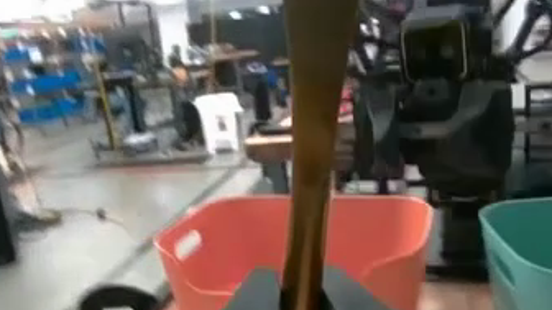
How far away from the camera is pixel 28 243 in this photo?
11.979 feet

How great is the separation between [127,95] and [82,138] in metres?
0.69

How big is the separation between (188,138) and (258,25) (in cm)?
139.4

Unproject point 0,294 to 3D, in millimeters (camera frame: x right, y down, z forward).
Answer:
(-1554, 784, 2847)

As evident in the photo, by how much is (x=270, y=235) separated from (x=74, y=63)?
17.980 feet

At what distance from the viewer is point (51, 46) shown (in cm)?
553.2

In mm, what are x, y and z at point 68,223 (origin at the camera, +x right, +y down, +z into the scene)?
(-1610, 532, 3992)

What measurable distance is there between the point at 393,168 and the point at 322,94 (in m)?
0.32

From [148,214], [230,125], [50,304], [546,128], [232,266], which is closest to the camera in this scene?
[546,128]

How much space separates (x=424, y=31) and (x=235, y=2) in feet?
17.73

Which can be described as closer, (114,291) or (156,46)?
(114,291)

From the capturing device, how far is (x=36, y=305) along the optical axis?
8.731 feet

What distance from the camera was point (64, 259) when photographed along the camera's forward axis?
3.29 m

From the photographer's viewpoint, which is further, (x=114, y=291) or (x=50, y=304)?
(x=50, y=304)

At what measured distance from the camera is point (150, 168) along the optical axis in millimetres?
5413

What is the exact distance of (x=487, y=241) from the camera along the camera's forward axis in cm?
51.7

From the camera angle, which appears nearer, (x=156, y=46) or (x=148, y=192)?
(x=148, y=192)

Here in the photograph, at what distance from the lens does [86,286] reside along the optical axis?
285.9cm

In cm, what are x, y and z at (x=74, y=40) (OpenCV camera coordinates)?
(-211.8, -120.1, 557.0)

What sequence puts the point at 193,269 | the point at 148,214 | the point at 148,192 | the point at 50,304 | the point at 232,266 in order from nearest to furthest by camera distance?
the point at 193,269 < the point at 232,266 < the point at 50,304 < the point at 148,214 < the point at 148,192

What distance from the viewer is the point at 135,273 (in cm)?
297.5

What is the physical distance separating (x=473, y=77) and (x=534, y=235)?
0.25 meters

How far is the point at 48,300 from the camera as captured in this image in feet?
8.91
